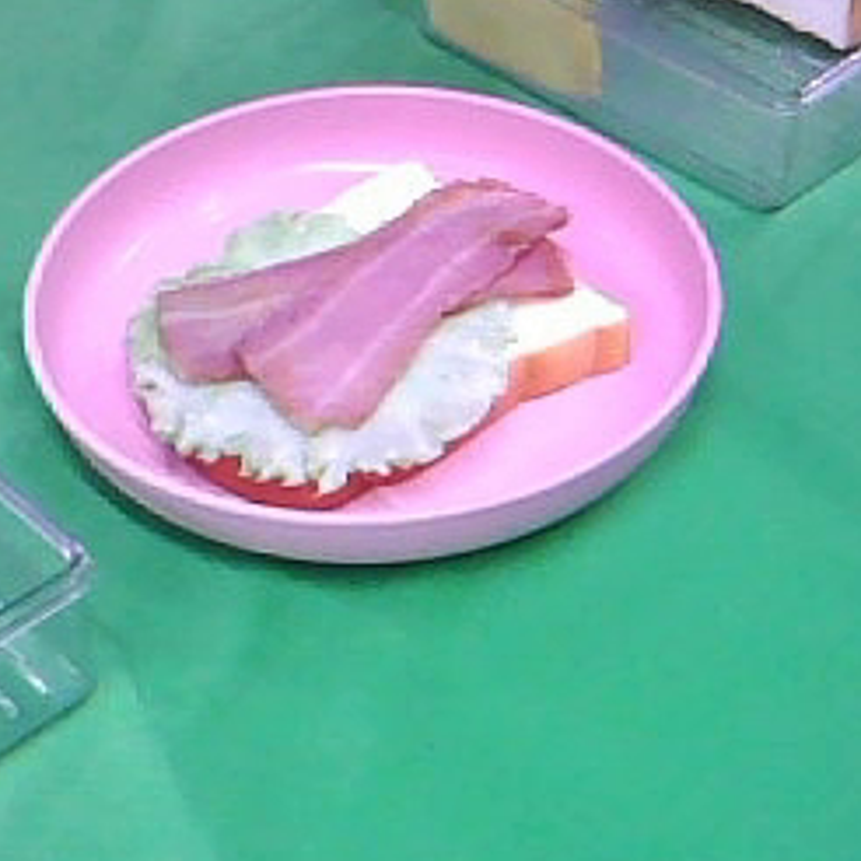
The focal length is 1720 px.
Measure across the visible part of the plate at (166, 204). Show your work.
True size ≈ 20.7 cm
Edges: (26, 323), (719, 323)
Apparent size = 719 - 26 = 693 px
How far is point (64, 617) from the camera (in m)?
0.43
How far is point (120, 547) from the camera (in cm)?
49.7
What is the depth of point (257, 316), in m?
0.51
